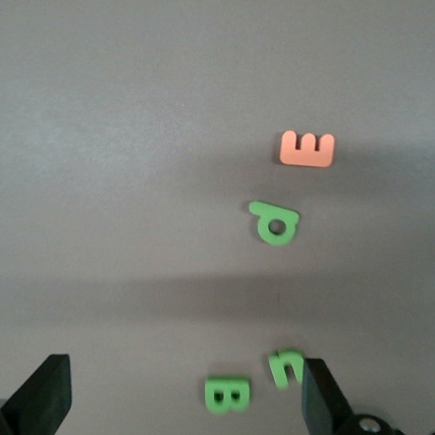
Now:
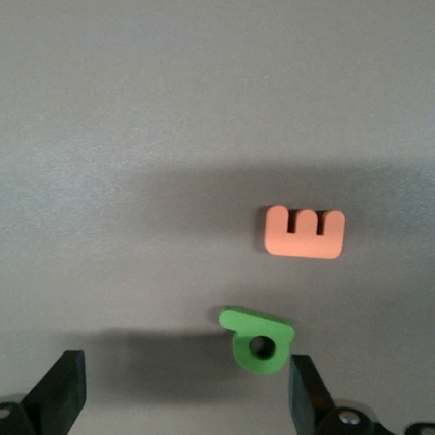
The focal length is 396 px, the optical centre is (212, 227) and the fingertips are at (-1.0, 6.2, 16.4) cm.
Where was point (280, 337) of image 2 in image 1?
[289, 219]
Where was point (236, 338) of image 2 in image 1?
[260, 221]
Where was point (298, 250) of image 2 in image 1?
[302, 161]
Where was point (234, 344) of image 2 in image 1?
[259, 225]
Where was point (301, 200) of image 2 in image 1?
[305, 127]
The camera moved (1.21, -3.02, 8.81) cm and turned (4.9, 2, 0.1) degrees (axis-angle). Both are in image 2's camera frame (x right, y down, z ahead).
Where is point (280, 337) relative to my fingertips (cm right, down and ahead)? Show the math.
Match in image 1: (289, 219)
Lens distortion: small
Without the rotation = (289, 219) rotated by (-4.9, -2, -0.1) degrees = (275, 253)
Shift in y = 253 - 337 = -84 px
Pixels from centre = 253 - 227 = 26 px
Depth = (focal length * move down - pixels from centre * move ahead) / shift = (396 * (-3.02) - 26 * 8.81) / (-84) = (-1195.92 - 229.06) / (-84) = -1424.98 / (-84) = 17.0 cm
Right of the camera = (x - centre x) * depth / focal length = (280 - 212) * 17.0 / 396 = 2.9 cm
Down from the camera = (y - centre y) * depth / focal length = (337 - 227) * 17.0 / 396 = 4.7 cm
Offset = (right, down, depth) - fingertips = (2.9, 4.7, 17.0) - (-1.0, 6.2, 16.4) = (3.9, -1.5, 0.6) cm
Between the fingers? maybe
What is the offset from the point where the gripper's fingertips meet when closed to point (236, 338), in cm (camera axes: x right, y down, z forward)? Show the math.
Match in image 1: (260, 221)
Lens distortion: small
Without the rotation = (260, 221) rotated by (-4.9, -2, -0.1) degrees = (246, 255)
Shift in y = 255 - 338 = -83 px
Pixels from centre = 255 - 227 = 28 px
Depth = (focal length * move down - pixels from centre * move ahead) / shift = (396 * (-3.02) - 28 * 8.81) / (-83) = (-1195.92 - 246.68) / (-83) = -1442.6 / (-83) = 17.4 cm
Right of the camera = (x - centre x) * depth / focal length = (236 - 212) * 17.4 / 396 = 1.1 cm
Down from the camera = (y - centre y) * depth / focal length = (338 - 227) * 17.4 / 396 = 4.9 cm
Offset = (right, down, depth) - fingertips = (1.1, 4.9, 17.4) - (-1.0, 6.2, 16.4) = (2.1, -1.3, 1.0) cm
Between the fingers? maybe
